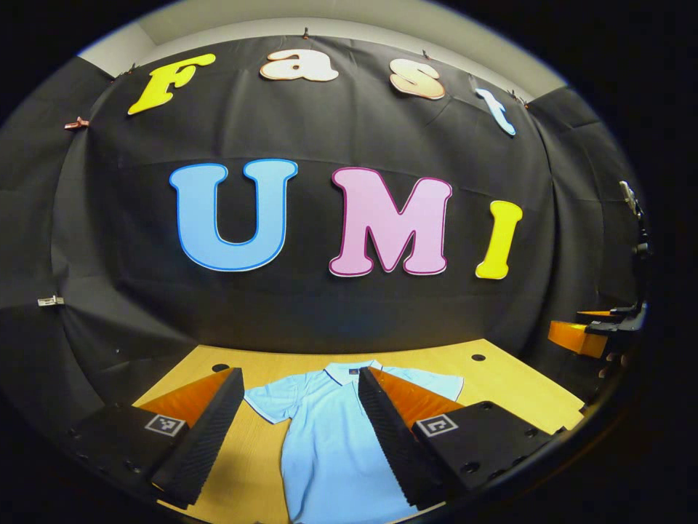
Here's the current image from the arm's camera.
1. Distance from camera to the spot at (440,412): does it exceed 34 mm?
Yep.
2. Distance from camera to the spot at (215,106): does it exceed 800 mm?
Nope.
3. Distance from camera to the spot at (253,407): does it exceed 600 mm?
Nope.
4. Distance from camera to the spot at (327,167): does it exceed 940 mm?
Nope.
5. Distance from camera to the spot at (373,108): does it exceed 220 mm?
Yep.
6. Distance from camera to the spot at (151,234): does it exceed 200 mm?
Yep.
